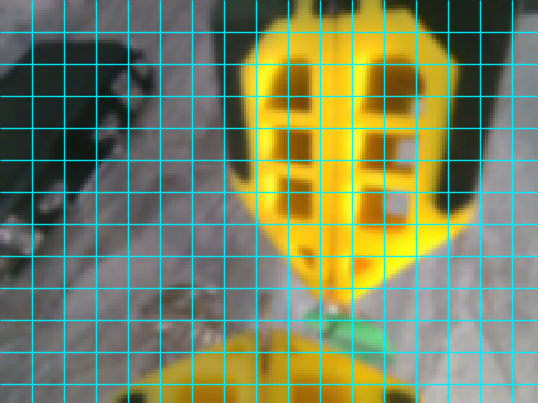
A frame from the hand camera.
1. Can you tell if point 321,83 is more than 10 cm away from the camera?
No.
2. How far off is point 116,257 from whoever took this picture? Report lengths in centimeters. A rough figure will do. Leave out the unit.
36
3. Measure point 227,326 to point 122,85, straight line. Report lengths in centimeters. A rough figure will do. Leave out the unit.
30
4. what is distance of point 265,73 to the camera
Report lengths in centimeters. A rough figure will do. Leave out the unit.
7
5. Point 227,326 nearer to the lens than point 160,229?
Yes.
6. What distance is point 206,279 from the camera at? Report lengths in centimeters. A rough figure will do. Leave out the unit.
32
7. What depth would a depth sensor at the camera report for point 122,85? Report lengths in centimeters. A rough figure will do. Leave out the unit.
43
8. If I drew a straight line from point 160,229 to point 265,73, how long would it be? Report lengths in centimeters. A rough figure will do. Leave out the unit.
31
